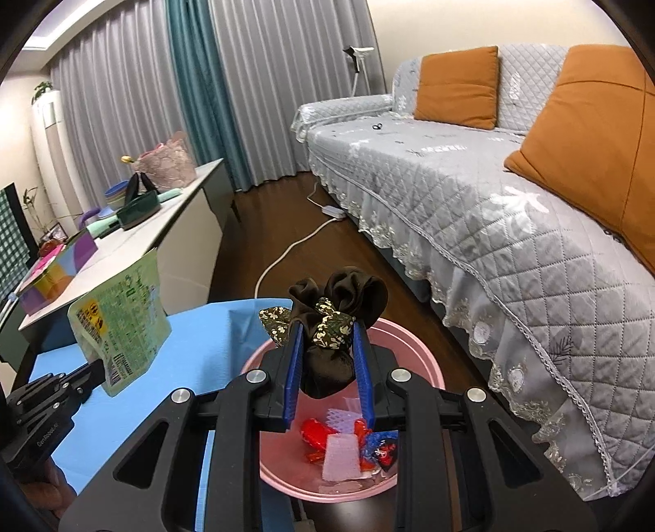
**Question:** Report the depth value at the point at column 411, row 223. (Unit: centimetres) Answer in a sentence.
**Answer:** The point at column 411, row 223 is at a depth of 51.5 centimetres.

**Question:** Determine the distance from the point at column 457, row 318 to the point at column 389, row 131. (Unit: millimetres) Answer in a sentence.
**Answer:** The Euclidean distance from the point at column 457, row 318 to the point at column 389, row 131 measures 732 millimetres.

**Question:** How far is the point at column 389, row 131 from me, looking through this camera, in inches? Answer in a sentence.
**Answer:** Along the camera's viewing axis, the point at column 389, row 131 is 32.7 inches out.

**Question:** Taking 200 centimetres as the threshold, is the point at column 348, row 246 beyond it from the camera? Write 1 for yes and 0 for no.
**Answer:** 0

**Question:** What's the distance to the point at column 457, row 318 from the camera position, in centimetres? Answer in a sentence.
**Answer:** Along the camera's viewing axis, the point at column 457, row 318 is 42.9 centimetres out.

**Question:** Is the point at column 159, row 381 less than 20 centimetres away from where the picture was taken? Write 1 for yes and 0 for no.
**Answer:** 0

